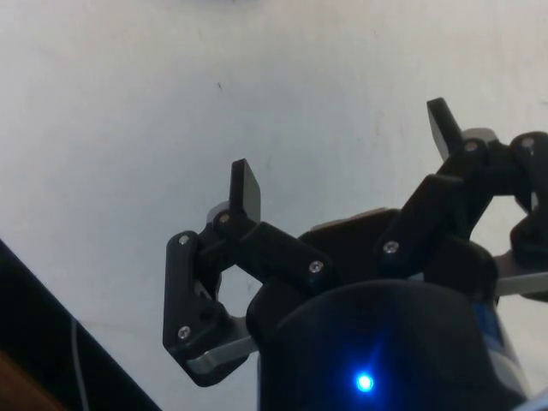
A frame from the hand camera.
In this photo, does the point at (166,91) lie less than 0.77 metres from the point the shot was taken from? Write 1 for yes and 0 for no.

1

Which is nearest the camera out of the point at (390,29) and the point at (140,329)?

The point at (390,29).

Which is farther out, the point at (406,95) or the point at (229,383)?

The point at (229,383).

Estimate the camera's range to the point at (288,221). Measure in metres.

0.513 metres.

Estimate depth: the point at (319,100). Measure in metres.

0.420 metres.

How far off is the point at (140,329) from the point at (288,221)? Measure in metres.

0.265 metres.

